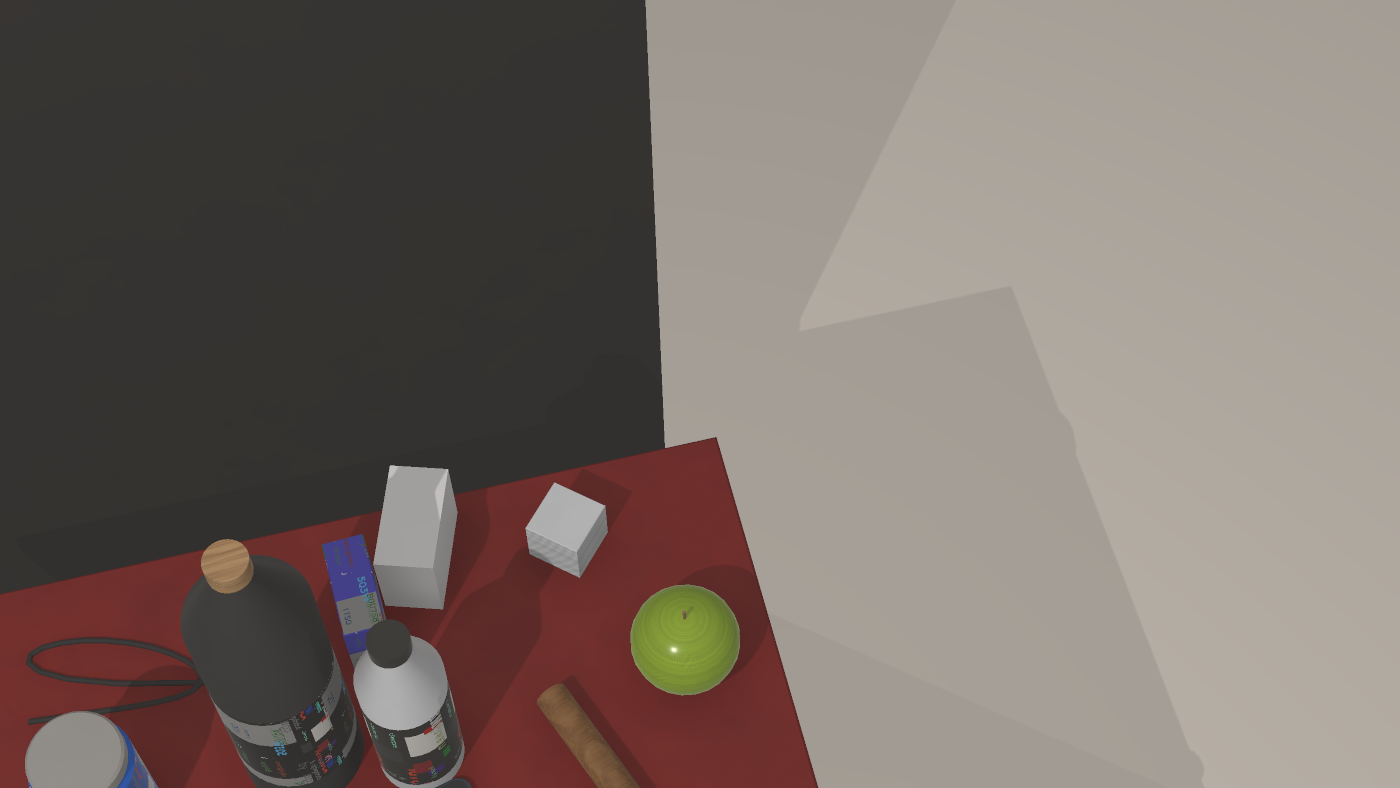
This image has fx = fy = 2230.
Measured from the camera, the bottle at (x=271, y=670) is 1.44 m away.
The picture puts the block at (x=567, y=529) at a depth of 1.70 m.
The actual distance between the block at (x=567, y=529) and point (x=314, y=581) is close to 0.20 m.
